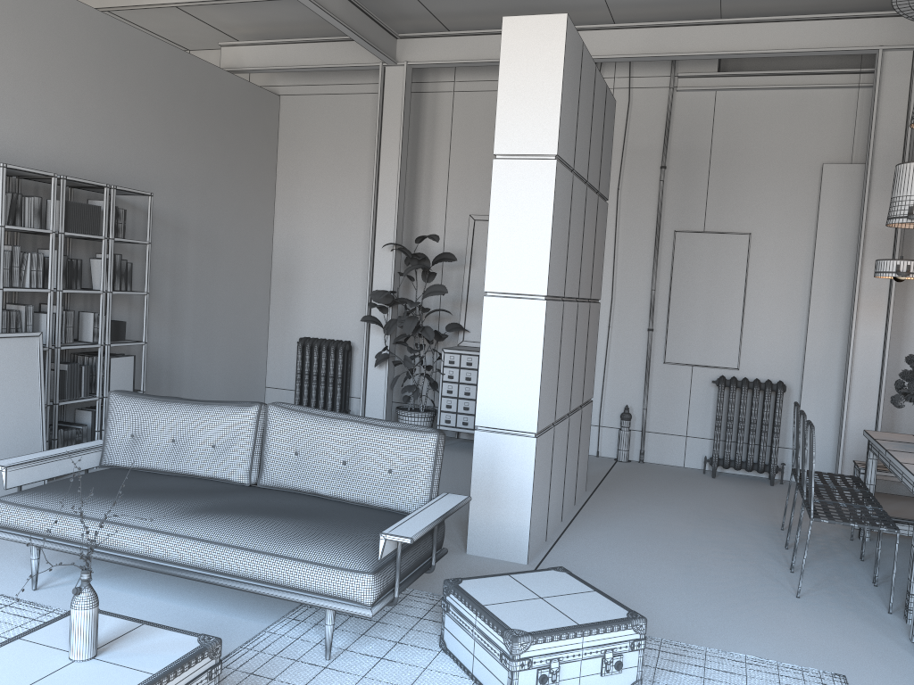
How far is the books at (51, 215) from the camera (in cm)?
589.5
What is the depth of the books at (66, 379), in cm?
613.8
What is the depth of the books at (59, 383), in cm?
608.9
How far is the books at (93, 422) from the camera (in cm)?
655.2
